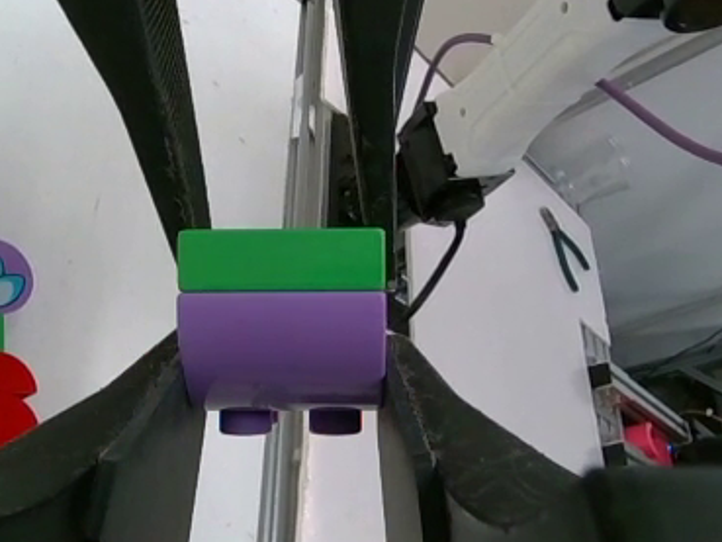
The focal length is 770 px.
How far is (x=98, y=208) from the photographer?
0.47m

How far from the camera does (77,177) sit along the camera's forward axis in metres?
0.46

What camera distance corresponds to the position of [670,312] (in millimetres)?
2710

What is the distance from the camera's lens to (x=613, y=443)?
94.9cm

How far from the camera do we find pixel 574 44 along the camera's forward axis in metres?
0.44

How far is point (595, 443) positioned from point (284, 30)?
0.60m

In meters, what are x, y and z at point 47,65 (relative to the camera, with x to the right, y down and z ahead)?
(-0.198, -0.130, 0.473)

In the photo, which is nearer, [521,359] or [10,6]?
[10,6]

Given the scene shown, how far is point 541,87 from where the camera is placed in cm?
47.9

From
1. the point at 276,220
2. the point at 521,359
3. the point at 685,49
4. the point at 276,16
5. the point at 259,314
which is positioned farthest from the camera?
the point at 685,49

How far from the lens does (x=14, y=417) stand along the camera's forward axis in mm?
344

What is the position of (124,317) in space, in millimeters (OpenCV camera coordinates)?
(-142, 28, 452)

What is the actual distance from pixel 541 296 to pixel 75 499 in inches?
36.45

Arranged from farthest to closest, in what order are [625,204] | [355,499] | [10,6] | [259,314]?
1. [625,204]
2. [355,499]
3. [10,6]
4. [259,314]

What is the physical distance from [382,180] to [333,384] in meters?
0.04

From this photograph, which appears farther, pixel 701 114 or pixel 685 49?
pixel 701 114

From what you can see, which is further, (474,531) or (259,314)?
(259,314)

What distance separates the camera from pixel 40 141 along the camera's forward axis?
448mm

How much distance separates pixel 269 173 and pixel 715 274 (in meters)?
2.23

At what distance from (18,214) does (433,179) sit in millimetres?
301

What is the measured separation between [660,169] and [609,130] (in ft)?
0.42

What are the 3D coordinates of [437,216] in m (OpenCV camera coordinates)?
(0.059, -0.043, 0.611)

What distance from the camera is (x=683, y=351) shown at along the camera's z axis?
2.94 meters
